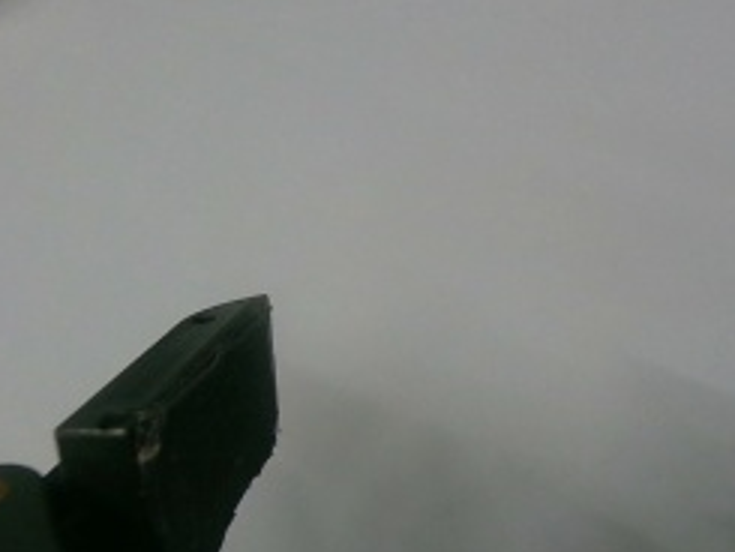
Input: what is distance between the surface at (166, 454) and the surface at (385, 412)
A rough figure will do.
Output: 8 cm
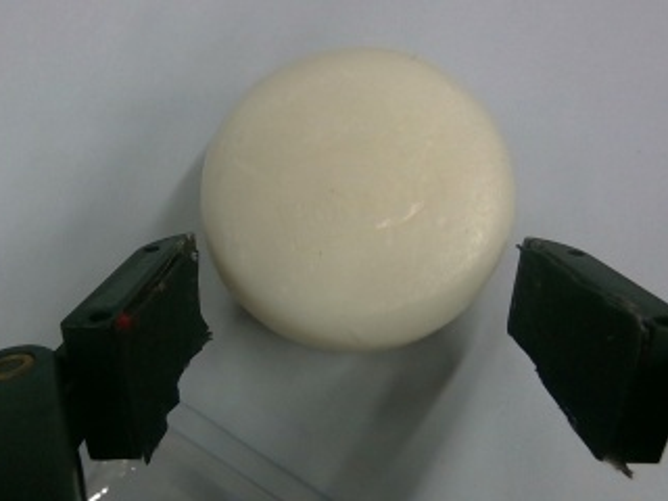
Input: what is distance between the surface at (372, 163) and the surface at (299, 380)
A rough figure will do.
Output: 6 cm
